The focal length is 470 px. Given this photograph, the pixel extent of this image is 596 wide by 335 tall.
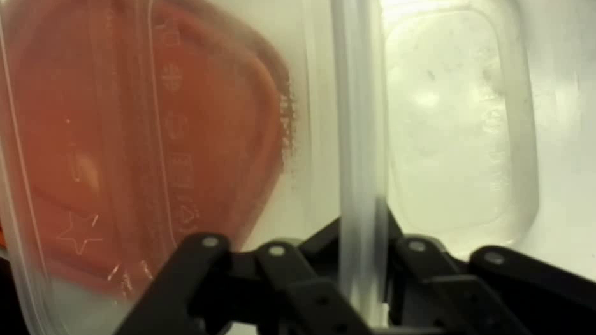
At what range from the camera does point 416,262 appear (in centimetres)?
12.4

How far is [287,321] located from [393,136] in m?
0.200

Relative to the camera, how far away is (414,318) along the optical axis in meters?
0.121

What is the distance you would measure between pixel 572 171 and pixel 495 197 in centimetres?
5.3

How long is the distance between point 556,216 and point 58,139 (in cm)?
29.6

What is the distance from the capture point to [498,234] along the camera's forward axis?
0.299 m

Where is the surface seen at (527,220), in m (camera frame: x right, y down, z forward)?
(0.144, 0.034, 0.301)

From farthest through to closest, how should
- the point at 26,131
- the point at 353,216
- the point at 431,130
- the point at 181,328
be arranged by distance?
1. the point at 431,130
2. the point at 26,131
3. the point at 353,216
4. the point at 181,328

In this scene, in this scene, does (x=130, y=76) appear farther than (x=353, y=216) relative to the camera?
Yes

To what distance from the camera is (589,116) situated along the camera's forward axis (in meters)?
0.302

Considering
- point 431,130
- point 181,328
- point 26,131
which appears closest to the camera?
point 181,328

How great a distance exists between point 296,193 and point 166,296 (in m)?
0.175

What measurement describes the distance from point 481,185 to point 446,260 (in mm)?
187

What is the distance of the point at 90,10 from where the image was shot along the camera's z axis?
0.231 metres

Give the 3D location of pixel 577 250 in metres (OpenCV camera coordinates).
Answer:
(0.179, 0.054, 0.308)

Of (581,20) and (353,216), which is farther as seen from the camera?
(581,20)

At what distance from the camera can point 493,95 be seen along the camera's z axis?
292 millimetres

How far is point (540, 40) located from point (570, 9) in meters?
0.025

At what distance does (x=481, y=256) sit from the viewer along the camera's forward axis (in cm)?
12.6

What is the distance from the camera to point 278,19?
0.861 feet

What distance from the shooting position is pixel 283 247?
0.125 m

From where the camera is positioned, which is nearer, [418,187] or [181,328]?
[181,328]

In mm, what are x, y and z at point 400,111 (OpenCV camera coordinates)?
(61, -33, 284)
